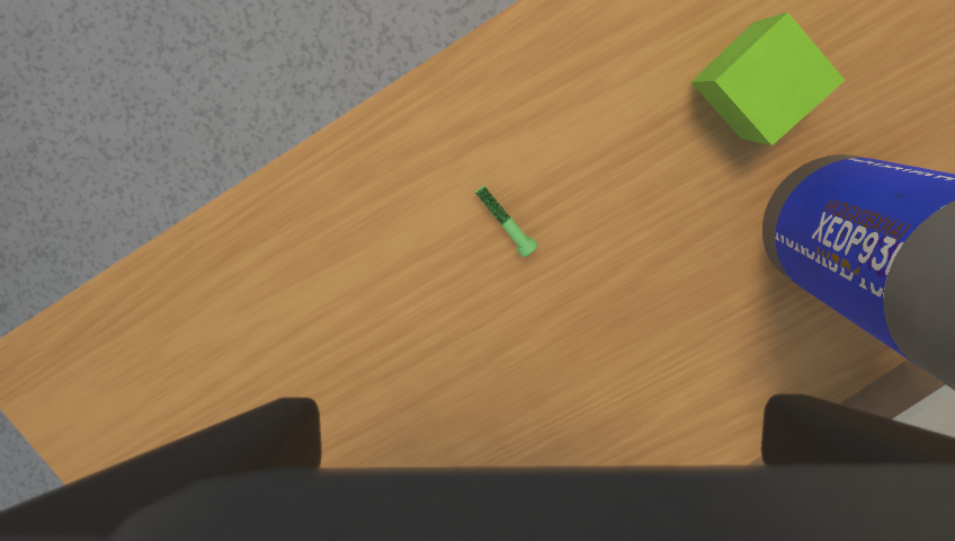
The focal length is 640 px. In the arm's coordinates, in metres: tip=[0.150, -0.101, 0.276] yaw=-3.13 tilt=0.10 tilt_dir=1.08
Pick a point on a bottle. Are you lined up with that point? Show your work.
Bottle: pixel (873, 250)
Going straight down, the gripper lands at: (520, 213)
Error right in the image ≈ 0.109 m
Error up in the image ≈ 0.005 m (as if seen from straight overhead; perspective puts the point's pixel below the landing spot)
Image right, in the arm's axes = (cos(yaw), sin(yaw)) = (cos(-3.13), sin(-3.13)) = (-1.000, -0.012)
Image up, in the arm's axes = (-sin(yaw), cos(yaw)) = (0.012, -1.000)
Move = error right * image right + error up * image up = 0.109 * (-1.000, -0.012) + 0.005 * (0.012, -1.000) = (-0.109, -0.006) m
Goal = tip + move = (0.150, -0.101) + (-0.109, -0.006) = (0.041, -0.107) m
Distance to move = sqrt((-0.109)^2 + (-0.006)^2) = 0.109 m
Lined up (within 0.02 m)? 0.109 >= 0.02, so no
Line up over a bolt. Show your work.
Bolt: pixel (507, 223)
Going straight down, the gripper lands at: (520, 213)
Error right in the image ≈ -0.006 m
Error up in the image ≈ -0.003 m
Image right, in the arm's axes = (cos(yaw), sin(yaw)) = (cos(-3.13), sin(-3.13)) = (-1.000, -0.012)
Image up, in the arm's axes = (-sin(yaw), cos(yaw)) = (0.012, -1.000)
Move = error right * image right + error up * image up = -0.006 * (-1.000, -0.012) + (-0.003) * (0.012, -1.000) = (0.006, 0.003) m
Goal = tip + move = (0.150, -0.101) + (0.006, 0.003) = (0.156, -0.098) m
Distance to move = sqrt(0.006^2 + 0.003^2) = 0.007 m
Lined up before the move (within 0.02 m)? 0.007 < 0.02, so yes
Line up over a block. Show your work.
Block: pixel (767, 79)
Going straight down, the gripper lands at: (520, 213)
Error right in the image ≈ 0.091 m
Error up in the image ≈ 0.058 m
Image right, in the arm's axes = (cos(yaw), sin(yaw)) = (cos(-3.13), sin(-3.13)) = (-1.000, -0.012)
Image up, in the arm's axes = (-sin(yaw), cos(yaw)) = (0.012, -1.000)
Move = error right * image right + error up * image up = 0.091 * (-1.000, -0.012) + 0.058 * (0.012, -1.000) = (-0.090, -0.059) m
Goal = tip + move = (0.150, -0.101) + (-0.090, -0.059) = (0.060, -0.160) m
Distance to move = sqrt((-0.090)^2 + (-0.059)^2) = 0.108 m
Lined up before the move (within 0.02 m)? 0.108 >= 0.02, so no
